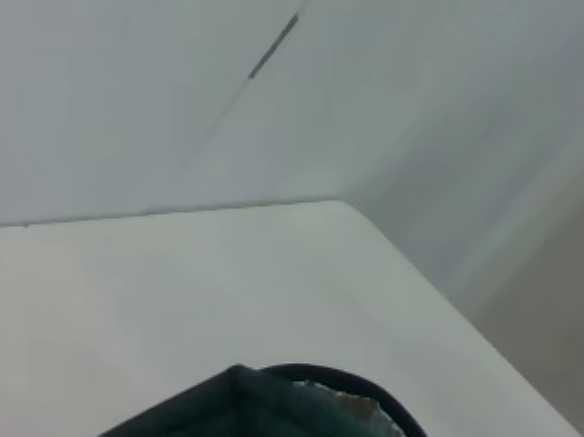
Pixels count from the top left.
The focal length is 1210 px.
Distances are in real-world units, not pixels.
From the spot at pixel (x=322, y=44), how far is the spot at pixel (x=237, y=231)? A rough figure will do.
Approximately 0.14 metres.
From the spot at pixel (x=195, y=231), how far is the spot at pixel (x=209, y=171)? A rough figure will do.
Approximately 0.04 metres.
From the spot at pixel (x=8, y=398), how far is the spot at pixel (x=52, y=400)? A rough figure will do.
Approximately 0.02 metres.
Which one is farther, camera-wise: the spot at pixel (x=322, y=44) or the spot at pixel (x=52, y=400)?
The spot at pixel (x=322, y=44).
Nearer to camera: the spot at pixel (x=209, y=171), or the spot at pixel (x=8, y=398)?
The spot at pixel (x=8, y=398).
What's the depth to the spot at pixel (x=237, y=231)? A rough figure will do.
Approximately 0.75 metres.
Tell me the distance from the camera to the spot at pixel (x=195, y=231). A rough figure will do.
Approximately 0.71 metres.
